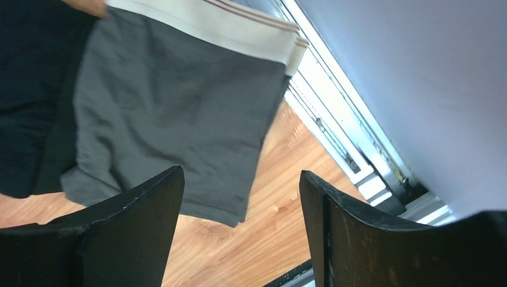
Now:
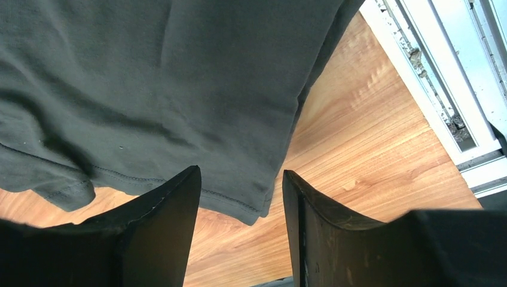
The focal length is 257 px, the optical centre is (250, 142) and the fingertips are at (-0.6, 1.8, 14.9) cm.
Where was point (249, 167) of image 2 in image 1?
[233, 185]
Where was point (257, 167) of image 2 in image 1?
[238, 184]
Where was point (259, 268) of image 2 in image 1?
[238, 280]
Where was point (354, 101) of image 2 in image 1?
[288, 143]
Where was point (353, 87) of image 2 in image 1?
[287, 135]
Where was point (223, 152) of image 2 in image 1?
[217, 176]
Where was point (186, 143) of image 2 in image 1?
[195, 170]
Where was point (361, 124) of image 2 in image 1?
[294, 156]
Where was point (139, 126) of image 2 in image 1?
[169, 159]
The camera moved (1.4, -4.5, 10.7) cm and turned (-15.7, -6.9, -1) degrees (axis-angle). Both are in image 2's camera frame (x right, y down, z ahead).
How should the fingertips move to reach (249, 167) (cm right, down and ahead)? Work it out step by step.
In image 1: (233, 185)
Lens distortion: small
Without the rotation = (233, 185) rotated by (15.7, 6.9, 1) degrees = (264, 114)
Parallax in y = 114 - 167 = -53 px
Pixels from centre = 114 - 142 = -28 px
Depth = (focal length * move down - pixels from centre * move ahead) / parallax = (257 * (-4.5) - (-28) * 10.7) / (-53) = (-1156.5 - (-299.6)) / (-53) = -856.9 / (-53) = 16.2 cm
Right of the camera = (x - centre x) * depth / focal length = (249 - 250) * 16.2 / 257 = -0.1 cm
Down from the camera = (y - centre y) * depth / focal length = (167 - 142) * 16.2 / 257 = 1.6 cm
Offset = (right, down, depth) - fingertips = (-0.1, 1.6, 16.2) - (-0.6, 1.8, 14.9) = (0.5, -0.2, 1.3) cm
Between the fingers? maybe
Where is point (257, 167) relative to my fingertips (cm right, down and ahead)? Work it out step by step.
In image 1: (238, 184)
Lens distortion: small
Without the rotation = (238, 184) rotated by (15.7, 6.9, 1) degrees = (269, 113)
Parallax in y = 113 - 167 = -54 px
Pixels from centre = 113 - 142 = -29 px
Depth = (focal length * move down - pixels from centre * move ahead) / parallax = (257 * (-4.5) - (-29) * 10.7) / (-54) = (-1156.5 - (-310.3)) / (-54) = -846.2 / (-54) = 15.7 cm
Right of the camera = (x - centre x) * depth / focal length = (257 - 250) * 15.7 / 257 = 0.4 cm
Down from the camera = (y - centre y) * depth / focal length = (167 - 142) * 15.7 / 257 = 1.5 cm
Offset = (right, down, depth) - fingertips = (0.4, 1.5, 15.7) - (-0.6, 1.8, 14.9) = (1.0, -0.3, 0.8) cm
Between the fingers? maybe
